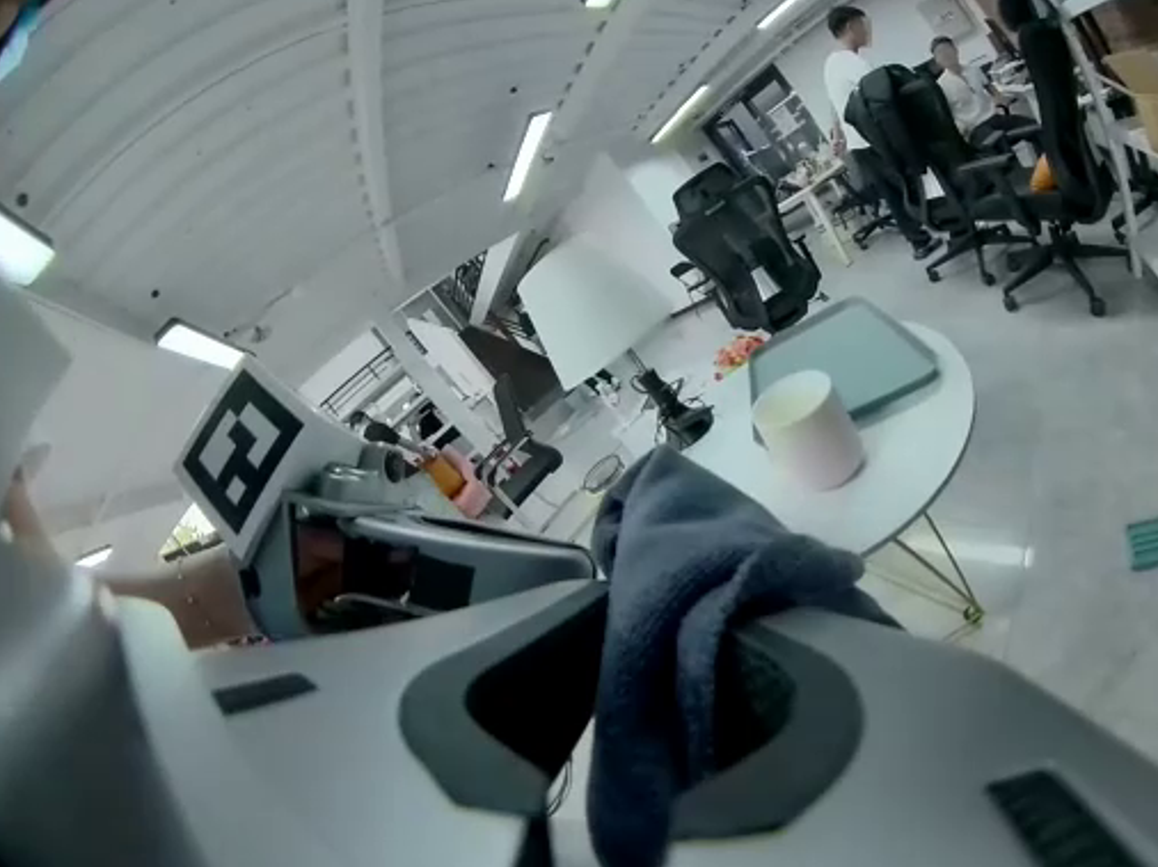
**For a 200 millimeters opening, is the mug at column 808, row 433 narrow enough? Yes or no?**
Yes

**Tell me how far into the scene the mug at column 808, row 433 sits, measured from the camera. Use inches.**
I'd estimate 10.8 inches.

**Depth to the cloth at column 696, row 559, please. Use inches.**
Depth: 3.1 inches.

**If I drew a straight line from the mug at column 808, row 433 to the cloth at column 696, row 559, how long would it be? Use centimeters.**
It's about 23.7 centimeters.

